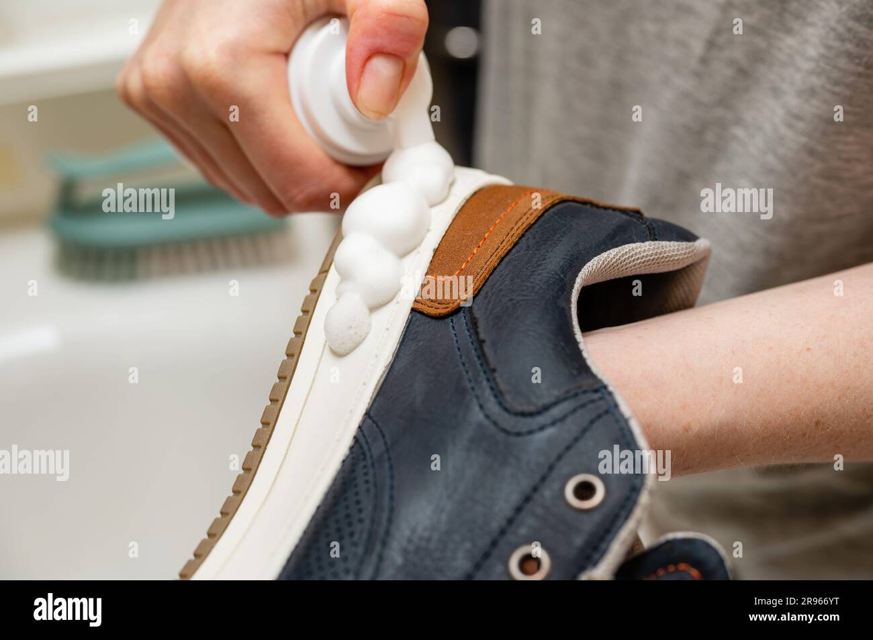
farther from viewpoint the teal brush handle vs the brown leather overlay - The teal brush handle.
farther of the scrub brush and the sneaker seen at 468,412 - The scrub brush.
camera depth of the surface at 70,326 - 52.1 cm.
the white rubber sole camera depth - 31.0 cm.
estimated 3D distance, the brown leather overlay seen at 482,242 to the sneaker seen at 468,412 - 6.2 cm.
distance from camera to the surface at 640,379 - 29.4 cm.
the surface at 800,328 distance to camera - 30.4 cm.
